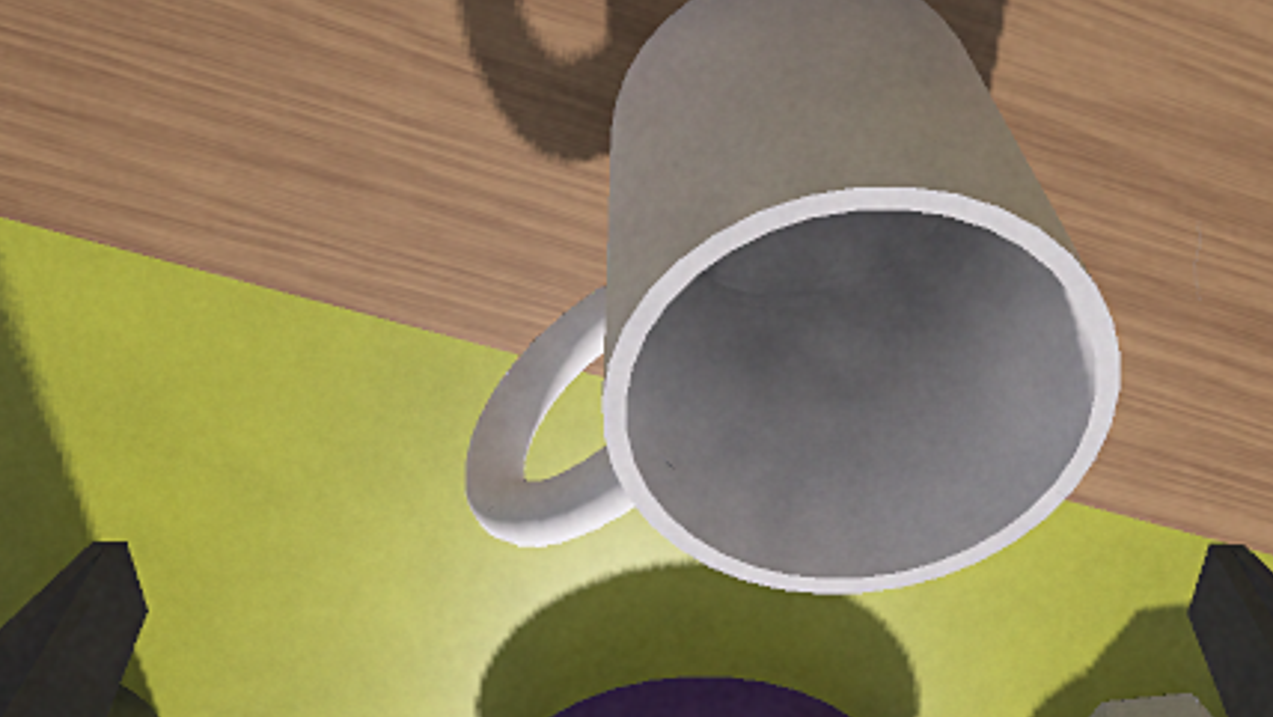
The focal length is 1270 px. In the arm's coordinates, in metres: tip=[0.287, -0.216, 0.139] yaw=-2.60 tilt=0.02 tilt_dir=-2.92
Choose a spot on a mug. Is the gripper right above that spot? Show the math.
Mug: pixel (816, 331)
Spot straight below the gripper: (658, 300)
Gap right in the picture ≈ 0.030 m
Gap up in the picture ≈ -0.049 m
Picture right, in the arm's axes = (cos(yaw), sin(yaw)) = (cos(-2.60), sin(-2.60)) = (-0.857, -0.516)
Picture up, in the arm's axes = (-sin(yaw), cos(yaw)) = (0.516, -0.857)
Move = gap right × picture right + gap up × picture up = 0.030 × (-0.857, -0.516) + (-0.049) × (0.516, -0.857) = (-0.051, 0.027) m
Target = tip + move = (0.287, -0.216) + (-0.051, 0.027) = (0.236, -0.189) m
Length of the move = √((-0.051)² + 0.027²) = 0.058 m
Lined up (within 0.02 m)? 0.058 ≥ 0.02, so no
